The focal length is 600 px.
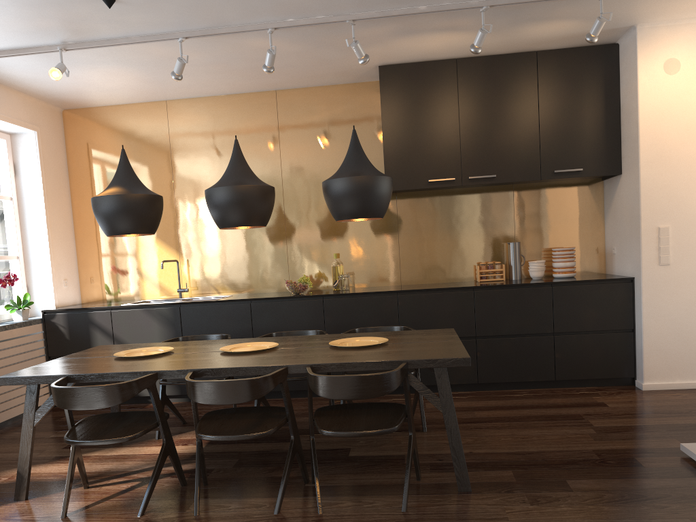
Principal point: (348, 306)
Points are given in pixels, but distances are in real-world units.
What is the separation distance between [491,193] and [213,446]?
11.0 ft

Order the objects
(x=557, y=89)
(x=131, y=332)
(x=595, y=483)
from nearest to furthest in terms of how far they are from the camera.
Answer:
(x=595, y=483) → (x=557, y=89) → (x=131, y=332)

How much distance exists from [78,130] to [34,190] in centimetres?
80

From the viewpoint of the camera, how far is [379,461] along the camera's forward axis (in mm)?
3507

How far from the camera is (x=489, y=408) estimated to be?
4.51 m

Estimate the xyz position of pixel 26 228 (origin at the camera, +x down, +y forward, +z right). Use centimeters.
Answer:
(-72, 553, -296)

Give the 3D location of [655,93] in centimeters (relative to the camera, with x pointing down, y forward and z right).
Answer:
(-161, 454, 232)

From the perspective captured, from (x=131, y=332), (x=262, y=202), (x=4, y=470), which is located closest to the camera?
(x=262, y=202)

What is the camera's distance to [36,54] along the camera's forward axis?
4238 millimetres

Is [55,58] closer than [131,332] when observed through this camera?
Yes

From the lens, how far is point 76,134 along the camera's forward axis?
19.3ft

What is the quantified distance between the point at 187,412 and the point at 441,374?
268cm

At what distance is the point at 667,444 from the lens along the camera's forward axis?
350cm

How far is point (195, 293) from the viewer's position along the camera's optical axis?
5.92 metres

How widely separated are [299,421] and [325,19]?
9.22 feet

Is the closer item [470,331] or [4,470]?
[4,470]

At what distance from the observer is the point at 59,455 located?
13.1 ft

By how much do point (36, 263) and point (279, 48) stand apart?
3003 millimetres

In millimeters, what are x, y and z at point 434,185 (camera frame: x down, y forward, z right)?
(-1026, 5127, 739)

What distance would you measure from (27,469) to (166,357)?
36.6 inches

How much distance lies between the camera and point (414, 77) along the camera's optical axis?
16.6 feet

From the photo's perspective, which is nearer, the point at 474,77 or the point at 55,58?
the point at 55,58

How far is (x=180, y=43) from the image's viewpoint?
4145mm
